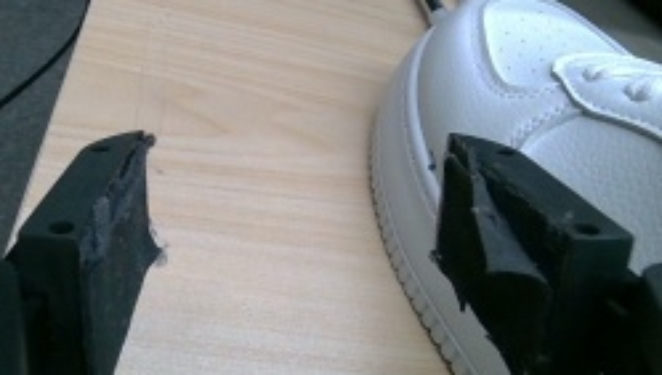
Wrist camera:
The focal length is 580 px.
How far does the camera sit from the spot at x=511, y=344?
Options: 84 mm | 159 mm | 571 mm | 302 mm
84 mm
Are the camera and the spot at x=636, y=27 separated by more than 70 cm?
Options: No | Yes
No
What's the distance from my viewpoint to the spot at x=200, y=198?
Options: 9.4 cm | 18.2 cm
18.2 cm
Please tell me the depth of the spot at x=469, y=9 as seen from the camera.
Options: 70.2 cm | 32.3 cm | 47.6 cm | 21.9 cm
21.9 cm
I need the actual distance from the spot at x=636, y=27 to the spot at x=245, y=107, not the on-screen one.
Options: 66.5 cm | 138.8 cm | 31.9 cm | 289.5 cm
31.9 cm
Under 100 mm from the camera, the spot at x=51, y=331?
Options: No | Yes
Yes
